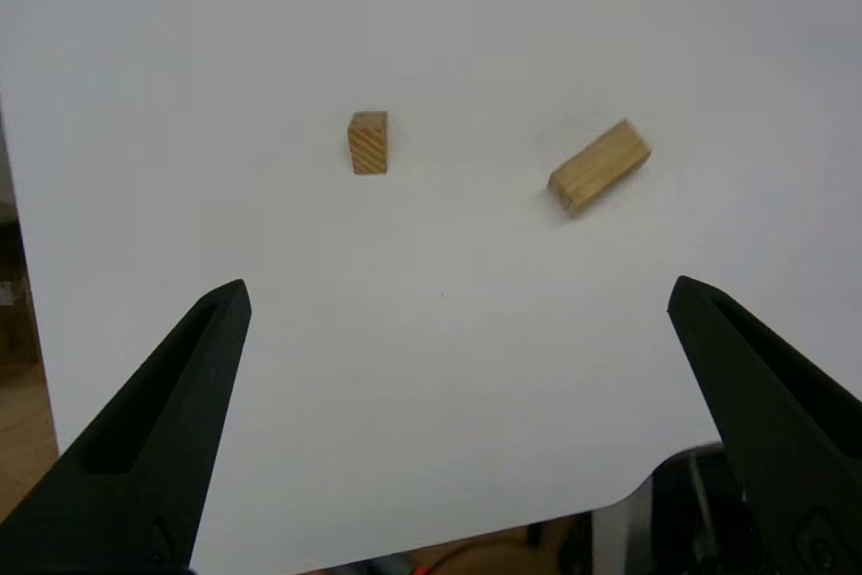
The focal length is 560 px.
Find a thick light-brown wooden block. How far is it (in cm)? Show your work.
Position in the image: (616, 153)
Edges: (558, 199), (638, 136)
Size in pixels = sqrt((638 - 558)**2 + (199 - 136)**2) = 102 px
Actual size ~ 6.4 cm
Distance = focal length * actual size / size in pixels = 560 * 6.4 / 102 = 35.1 cm
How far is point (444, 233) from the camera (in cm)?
40.2
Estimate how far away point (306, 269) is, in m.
0.41
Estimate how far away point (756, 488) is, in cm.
9.4
